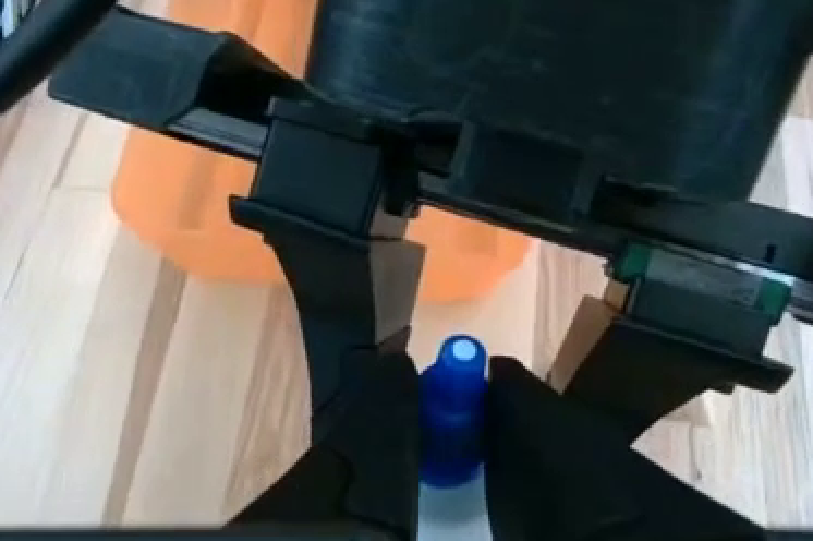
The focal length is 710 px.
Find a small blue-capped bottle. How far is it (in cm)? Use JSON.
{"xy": [454, 520], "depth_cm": 10.6}
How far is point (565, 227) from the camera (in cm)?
12.7
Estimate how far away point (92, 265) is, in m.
0.370
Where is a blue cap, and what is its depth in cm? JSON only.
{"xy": [454, 380], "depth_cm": 9.8}
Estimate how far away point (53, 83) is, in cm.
12.8
